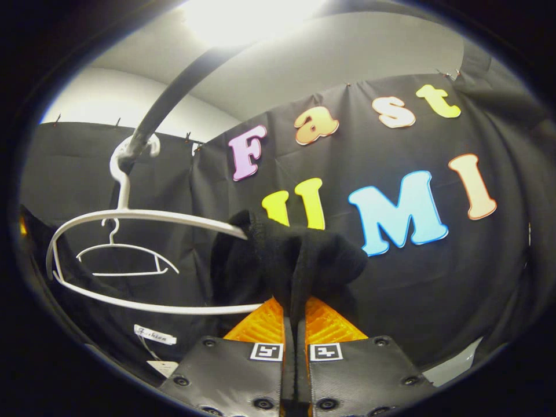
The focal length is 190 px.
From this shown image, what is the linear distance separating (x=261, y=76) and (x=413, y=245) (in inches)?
116.16

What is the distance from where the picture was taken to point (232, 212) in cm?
96.6

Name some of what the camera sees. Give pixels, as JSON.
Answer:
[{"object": "small hanger", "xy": [123, 258]}, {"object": "garment tag", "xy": [154, 336]}, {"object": "white hanger", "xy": [124, 212]}, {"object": "dark rail", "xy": [178, 87]}]

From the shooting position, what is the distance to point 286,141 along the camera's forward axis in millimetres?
895

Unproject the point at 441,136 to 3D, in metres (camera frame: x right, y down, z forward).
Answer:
(0.685, -0.361, 0.497)

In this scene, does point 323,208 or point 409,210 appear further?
point 323,208

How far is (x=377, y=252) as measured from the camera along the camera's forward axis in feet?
1.88

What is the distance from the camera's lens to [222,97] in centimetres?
242.5

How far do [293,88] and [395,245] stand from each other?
2.97 meters

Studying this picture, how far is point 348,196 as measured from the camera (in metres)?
0.68

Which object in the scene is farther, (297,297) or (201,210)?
(201,210)

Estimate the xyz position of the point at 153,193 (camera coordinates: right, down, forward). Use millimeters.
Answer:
(-833, -120, 1023)

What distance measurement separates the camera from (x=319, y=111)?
0.83 metres

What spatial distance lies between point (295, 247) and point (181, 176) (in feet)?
4.28

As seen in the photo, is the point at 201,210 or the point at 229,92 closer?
the point at 201,210

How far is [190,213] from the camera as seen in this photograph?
1076 mm

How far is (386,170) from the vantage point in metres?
0.62

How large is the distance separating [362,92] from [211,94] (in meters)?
2.63
